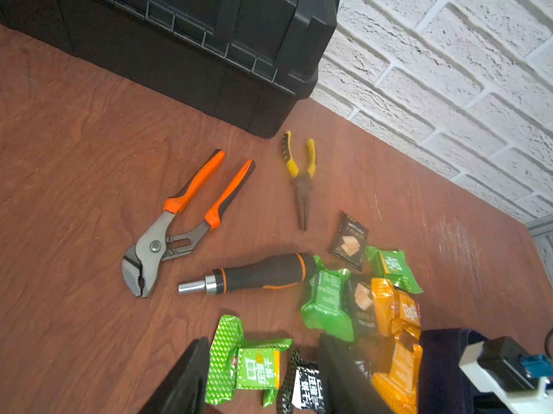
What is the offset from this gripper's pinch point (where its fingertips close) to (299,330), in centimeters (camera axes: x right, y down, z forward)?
(3.0, 8.1, 17.2)

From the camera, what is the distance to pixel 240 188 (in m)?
0.317

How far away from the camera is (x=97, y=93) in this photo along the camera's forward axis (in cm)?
29.1

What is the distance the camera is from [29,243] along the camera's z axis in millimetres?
199

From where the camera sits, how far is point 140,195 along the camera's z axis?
0.259m

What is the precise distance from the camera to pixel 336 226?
360 mm

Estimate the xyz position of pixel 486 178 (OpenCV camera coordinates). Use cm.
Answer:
(50.8, -6.5, 58.9)

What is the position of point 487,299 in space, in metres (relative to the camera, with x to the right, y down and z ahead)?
(0.387, 0.159, 0.440)

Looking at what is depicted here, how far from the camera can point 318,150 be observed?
42.2cm

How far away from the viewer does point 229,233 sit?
0.281 m

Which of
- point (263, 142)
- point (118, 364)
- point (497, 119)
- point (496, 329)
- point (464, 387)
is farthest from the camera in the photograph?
point (497, 119)

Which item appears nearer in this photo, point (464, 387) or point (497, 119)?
point (464, 387)

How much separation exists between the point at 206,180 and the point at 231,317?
15.9 cm

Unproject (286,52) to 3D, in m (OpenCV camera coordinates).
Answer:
(0.010, -0.157, 0.258)

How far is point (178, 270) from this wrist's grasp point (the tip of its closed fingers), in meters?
0.178

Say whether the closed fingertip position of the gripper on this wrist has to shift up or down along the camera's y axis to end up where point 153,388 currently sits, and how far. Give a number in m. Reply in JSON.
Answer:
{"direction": "down", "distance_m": 0.094}

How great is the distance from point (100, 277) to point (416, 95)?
0.582m

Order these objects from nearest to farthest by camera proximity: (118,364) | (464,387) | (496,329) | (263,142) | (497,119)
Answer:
(118,364), (464,387), (263,142), (496,329), (497,119)

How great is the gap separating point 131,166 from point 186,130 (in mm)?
90

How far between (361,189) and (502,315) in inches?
13.28

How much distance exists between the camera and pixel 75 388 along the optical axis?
17.2 cm

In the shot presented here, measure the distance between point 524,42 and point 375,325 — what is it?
0.474m

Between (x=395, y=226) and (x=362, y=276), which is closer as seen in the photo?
(x=362, y=276)

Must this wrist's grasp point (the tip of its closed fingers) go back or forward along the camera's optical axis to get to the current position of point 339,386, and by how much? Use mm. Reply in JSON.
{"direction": "back", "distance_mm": 24}

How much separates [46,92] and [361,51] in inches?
18.85

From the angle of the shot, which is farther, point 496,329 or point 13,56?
point 496,329

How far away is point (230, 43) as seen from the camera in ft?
0.832
